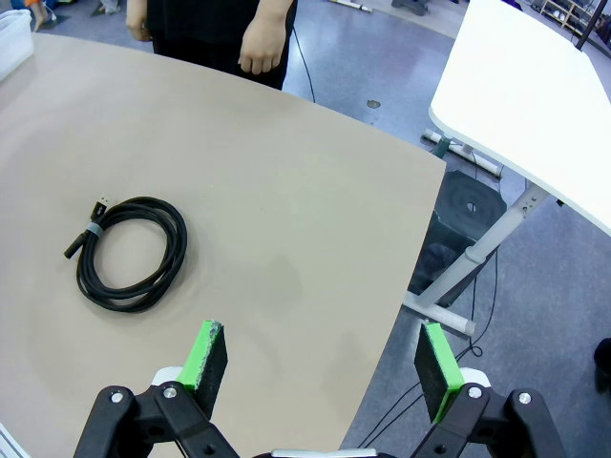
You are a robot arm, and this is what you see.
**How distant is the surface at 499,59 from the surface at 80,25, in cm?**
328

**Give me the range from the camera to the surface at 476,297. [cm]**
135

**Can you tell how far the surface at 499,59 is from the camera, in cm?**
71

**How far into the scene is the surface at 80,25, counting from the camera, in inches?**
86

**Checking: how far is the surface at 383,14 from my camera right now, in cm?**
264

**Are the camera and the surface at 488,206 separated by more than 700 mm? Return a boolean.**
True

